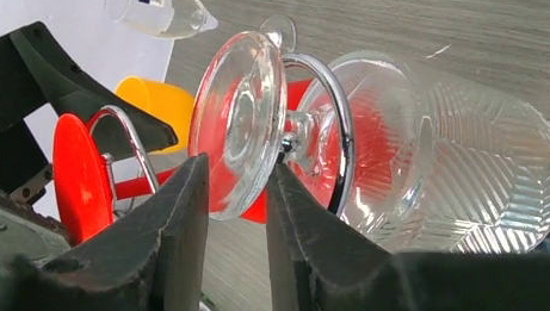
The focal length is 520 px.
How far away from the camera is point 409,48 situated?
1.631ft

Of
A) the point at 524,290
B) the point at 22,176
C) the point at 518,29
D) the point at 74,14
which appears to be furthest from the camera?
the point at 74,14

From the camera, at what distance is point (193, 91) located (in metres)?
0.735

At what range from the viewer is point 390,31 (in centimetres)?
51.2

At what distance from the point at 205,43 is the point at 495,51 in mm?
405

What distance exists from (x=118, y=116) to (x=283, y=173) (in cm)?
18.3

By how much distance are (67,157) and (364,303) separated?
0.195m

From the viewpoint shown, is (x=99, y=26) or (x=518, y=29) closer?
(x=518, y=29)

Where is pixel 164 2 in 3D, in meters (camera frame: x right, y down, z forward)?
(-0.106, -0.145, 0.475)

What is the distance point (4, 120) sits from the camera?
297 millimetres

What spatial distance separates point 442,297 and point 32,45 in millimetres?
320

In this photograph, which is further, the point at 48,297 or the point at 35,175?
the point at 35,175

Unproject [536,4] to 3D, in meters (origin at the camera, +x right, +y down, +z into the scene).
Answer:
(0.211, -0.123, 0.420)

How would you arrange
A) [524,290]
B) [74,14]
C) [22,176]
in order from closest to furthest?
[524,290] → [22,176] → [74,14]

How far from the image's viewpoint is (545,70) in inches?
16.30

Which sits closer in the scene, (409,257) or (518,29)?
(409,257)

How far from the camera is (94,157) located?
19.4 centimetres

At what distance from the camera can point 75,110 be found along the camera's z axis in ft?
1.017

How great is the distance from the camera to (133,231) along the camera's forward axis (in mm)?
91

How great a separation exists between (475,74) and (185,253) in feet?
1.346

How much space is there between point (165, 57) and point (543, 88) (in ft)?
1.997

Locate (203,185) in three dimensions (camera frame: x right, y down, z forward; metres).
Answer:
(-0.018, 0.007, 0.130)

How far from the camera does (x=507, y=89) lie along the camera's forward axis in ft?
1.420
